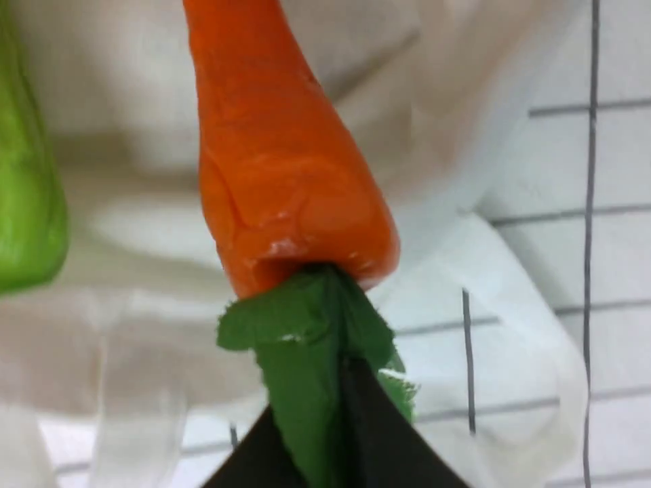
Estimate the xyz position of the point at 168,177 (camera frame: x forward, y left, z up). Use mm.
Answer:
(204, 52, 22)

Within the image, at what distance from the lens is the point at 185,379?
0.180 metres

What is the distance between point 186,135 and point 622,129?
6.25 inches

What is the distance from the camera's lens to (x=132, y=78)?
205 mm

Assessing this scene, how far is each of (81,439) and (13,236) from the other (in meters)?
0.112

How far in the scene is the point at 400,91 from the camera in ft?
0.691

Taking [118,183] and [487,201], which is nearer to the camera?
[118,183]

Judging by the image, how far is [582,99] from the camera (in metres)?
0.226

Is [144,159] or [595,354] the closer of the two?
[144,159]

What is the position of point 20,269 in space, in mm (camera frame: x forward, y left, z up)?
(150, 75, -6)

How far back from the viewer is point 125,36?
20.2cm

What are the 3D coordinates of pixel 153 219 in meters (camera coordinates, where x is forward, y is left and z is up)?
(0.195, 0.055, 0.008)

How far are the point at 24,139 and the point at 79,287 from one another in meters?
0.047

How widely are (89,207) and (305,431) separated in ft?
0.431

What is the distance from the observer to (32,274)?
0.153 meters

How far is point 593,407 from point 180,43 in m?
0.215

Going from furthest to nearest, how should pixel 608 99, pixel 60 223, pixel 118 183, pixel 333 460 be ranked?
1. pixel 608 99
2. pixel 118 183
3. pixel 60 223
4. pixel 333 460

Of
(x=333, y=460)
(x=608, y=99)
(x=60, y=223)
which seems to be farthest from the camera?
(x=608, y=99)

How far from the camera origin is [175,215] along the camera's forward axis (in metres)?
0.196

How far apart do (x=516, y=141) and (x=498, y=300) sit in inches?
2.35

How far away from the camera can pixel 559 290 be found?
242 millimetres

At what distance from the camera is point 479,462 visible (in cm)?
25.2

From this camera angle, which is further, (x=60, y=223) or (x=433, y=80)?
(x=433, y=80)
